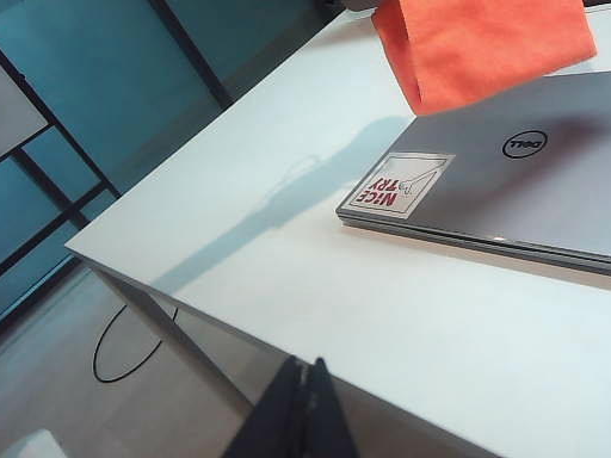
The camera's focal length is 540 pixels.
If air were blown at the bright orange rag from the outside inward toward the photo's middle, which way would the bright orange rag be pushed, left or right?
Answer: Left
Sweeping upward from the bottom border of the picture, would the bright orange rag be reached after the silver laptop?
Answer: Yes
Is the silver laptop the wrong answer to 'which is more to the right in this image, the silver laptop or the bright orange rag?'
Answer: No
Does the left side of the frame lie nearer to the silver laptop than the right side does?
Answer: No
